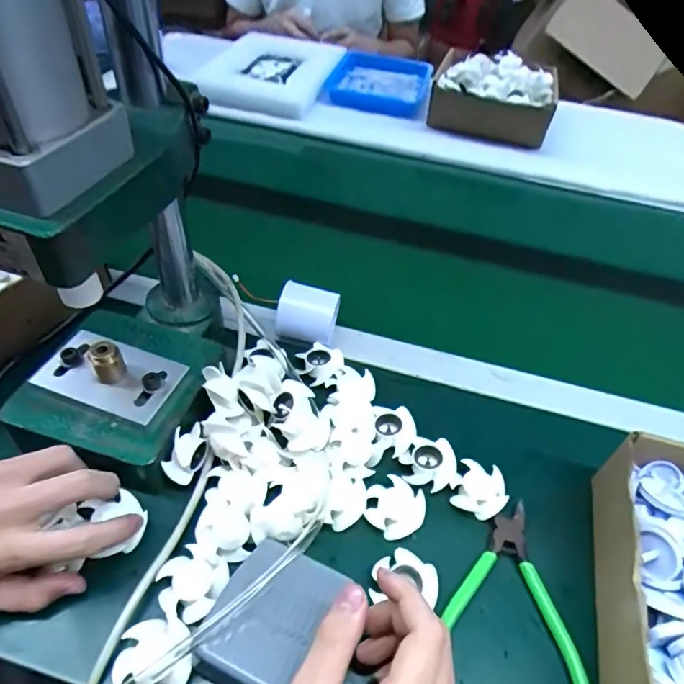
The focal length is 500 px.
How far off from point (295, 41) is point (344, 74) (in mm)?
130

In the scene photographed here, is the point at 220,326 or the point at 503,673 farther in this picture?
the point at 220,326

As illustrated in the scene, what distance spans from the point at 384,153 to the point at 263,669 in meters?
0.707

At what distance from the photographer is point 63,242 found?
0.787ft

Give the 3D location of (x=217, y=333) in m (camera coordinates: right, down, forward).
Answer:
(-0.117, -0.008, 0.469)

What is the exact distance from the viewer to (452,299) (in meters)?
0.580

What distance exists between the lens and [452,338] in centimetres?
58.9

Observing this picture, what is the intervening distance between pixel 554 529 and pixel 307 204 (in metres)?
0.499

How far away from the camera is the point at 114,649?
0.296 m

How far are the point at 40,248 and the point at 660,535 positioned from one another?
15.45 inches

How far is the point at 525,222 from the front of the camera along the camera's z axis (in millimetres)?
842

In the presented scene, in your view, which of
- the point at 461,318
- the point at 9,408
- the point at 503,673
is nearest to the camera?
the point at 503,673

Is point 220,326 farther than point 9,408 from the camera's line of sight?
Yes

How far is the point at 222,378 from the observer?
1.288 ft

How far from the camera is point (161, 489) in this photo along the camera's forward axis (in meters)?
0.370

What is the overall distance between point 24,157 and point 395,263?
412 millimetres

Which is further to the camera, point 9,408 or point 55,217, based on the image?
point 9,408

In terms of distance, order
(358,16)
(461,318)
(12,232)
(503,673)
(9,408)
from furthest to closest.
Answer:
(358,16), (461,318), (9,408), (503,673), (12,232)

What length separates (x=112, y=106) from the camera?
0.248 metres

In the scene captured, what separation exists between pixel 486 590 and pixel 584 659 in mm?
71

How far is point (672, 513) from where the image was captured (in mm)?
338

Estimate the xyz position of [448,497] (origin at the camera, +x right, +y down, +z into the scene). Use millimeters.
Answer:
(82, 121, 386)

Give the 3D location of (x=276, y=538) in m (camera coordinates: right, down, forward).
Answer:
(-0.045, 0.133, 0.336)
